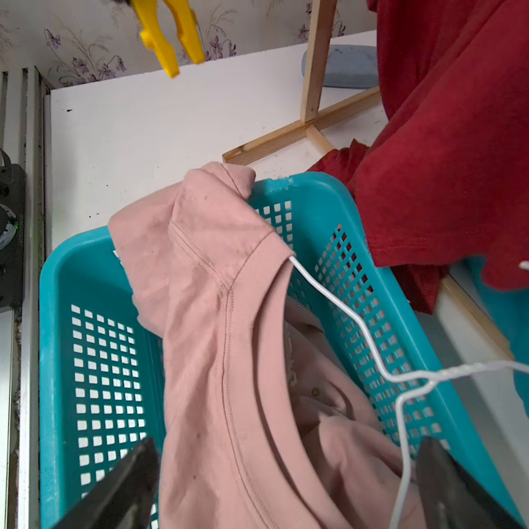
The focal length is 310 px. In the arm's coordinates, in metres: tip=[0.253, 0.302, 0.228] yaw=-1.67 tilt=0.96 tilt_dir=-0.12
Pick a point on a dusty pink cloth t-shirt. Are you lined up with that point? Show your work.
Dusty pink cloth t-shirt: at (281, 471)
Spot straight below the gripper: (278, 458)
Offset right in the picture ≈ 0.002 m
Offset up in the picture ≈ -0.006 m
Picture right, in the arm's axes = (cos(yaw), sin(yaw)) = (cos(-1.67), sin(-1.67)) = (-0.099, -0.995)
Picture up, in the arm's axes = (-sin(yaw), cos(yaw)) = (0.995, -0.099)
Move = offset right * picture right + offset up * picture up = 0.002 * (-0.099, -0.995) + (-0.006) * (0.995, -0.099) = (-0.006, -0.001) m
Target = tip + move = (0.253, 0.302) + (-0.006, -0.001) = (0.247, 0.301) m
Distance to move = sqrt((-0.006)^2 + (-0.001)^2) = 0.006 m
Lined up (within 0.02 m)? 0.006 < 0.02, so yes
